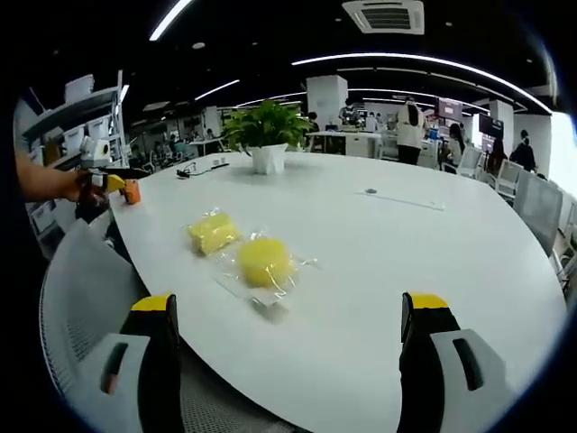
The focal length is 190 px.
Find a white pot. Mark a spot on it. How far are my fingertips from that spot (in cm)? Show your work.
Where the fingertips would meet: pixel (305, 290), depth: about 12.8 cm
White pot: pixel (267, 158), depth: about 77.1 cm
Ahead = object depth - fingertip depth = 77.1 - 12.8 = 64.3 cm
Right of the fingertips: about -10.6 cm
Down from the fingertips: about -28.4 cm
Distance = sqrt(ahead^2 + right^2 + down^2) = sqrt(64.3^2 + (-10.6)^2 + (-28.4)^2) = 71.1 cm
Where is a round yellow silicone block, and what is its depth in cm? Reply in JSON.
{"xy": [265, 261], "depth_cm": 26.9}
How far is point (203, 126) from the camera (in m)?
5.440
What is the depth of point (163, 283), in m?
0.267
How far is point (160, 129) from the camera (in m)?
4.735
